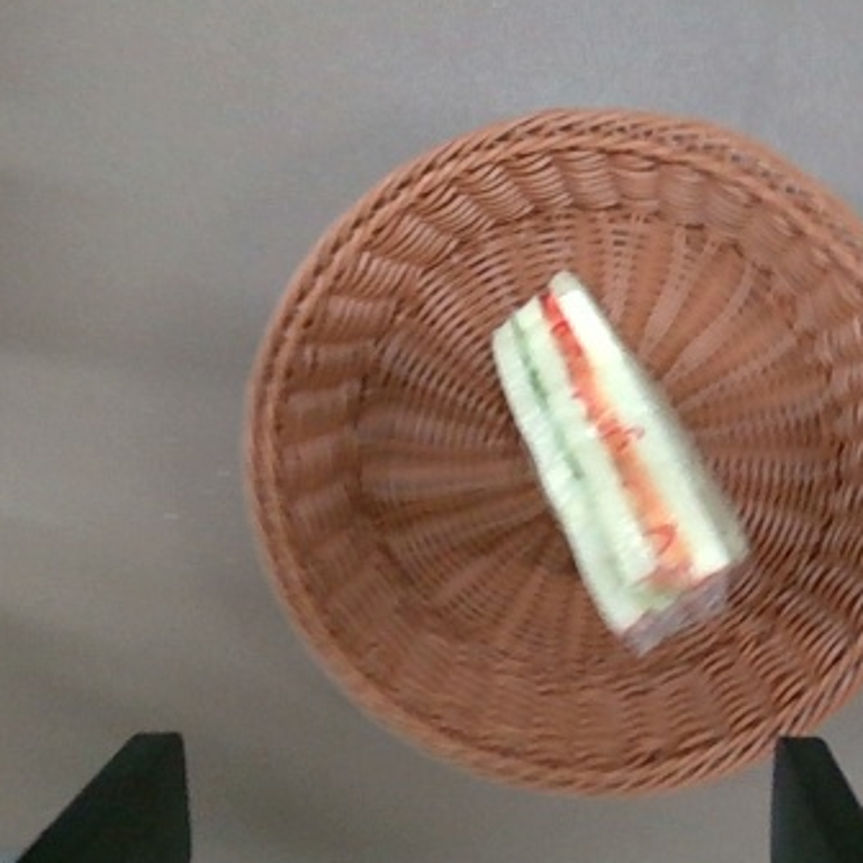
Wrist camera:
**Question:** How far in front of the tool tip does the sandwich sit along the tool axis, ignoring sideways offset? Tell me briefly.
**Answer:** About 20.3cm along the axis.

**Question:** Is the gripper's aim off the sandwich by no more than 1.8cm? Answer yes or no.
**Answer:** No

